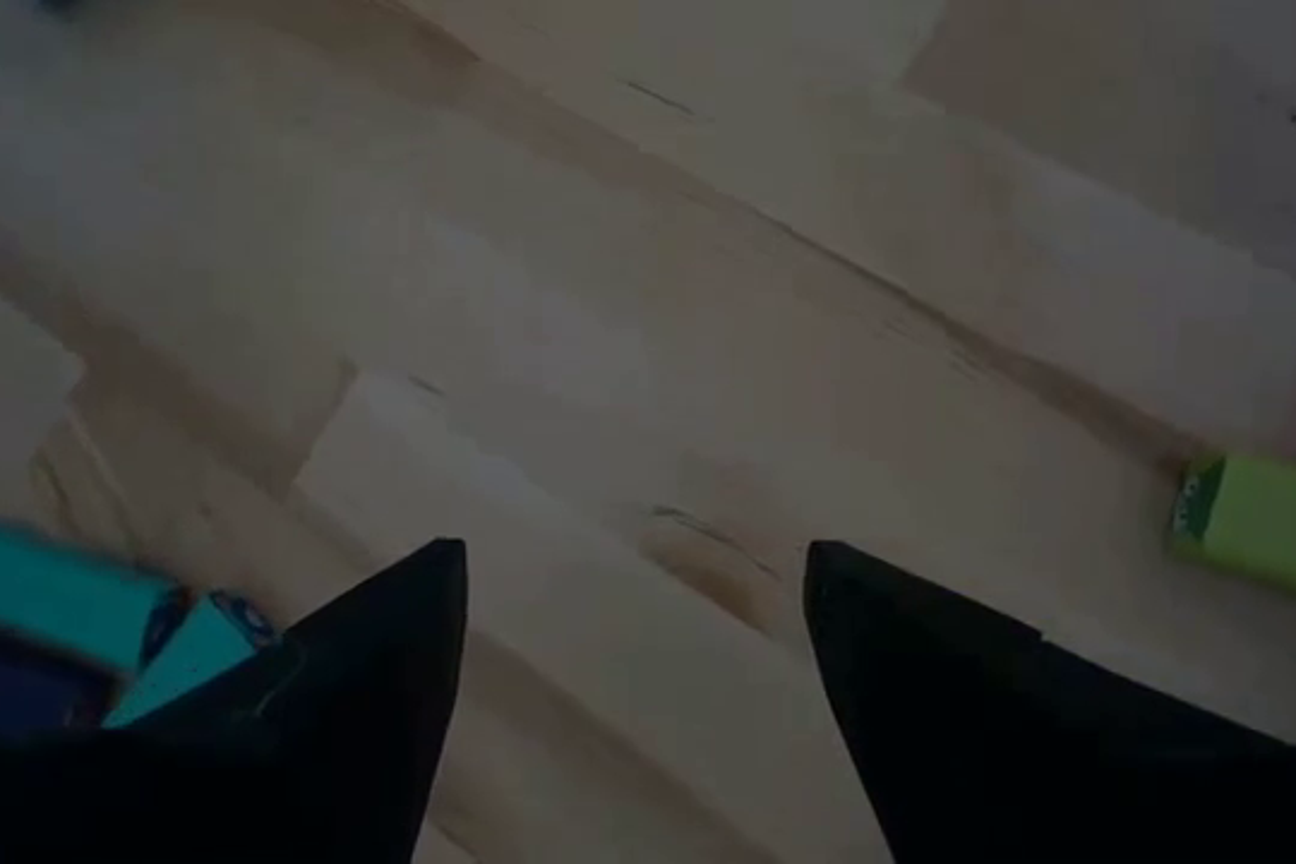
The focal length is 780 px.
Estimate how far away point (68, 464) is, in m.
0.239
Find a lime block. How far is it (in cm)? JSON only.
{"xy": [1258, 519], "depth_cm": 16.4}
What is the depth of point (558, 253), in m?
0.214
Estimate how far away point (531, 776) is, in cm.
20.5
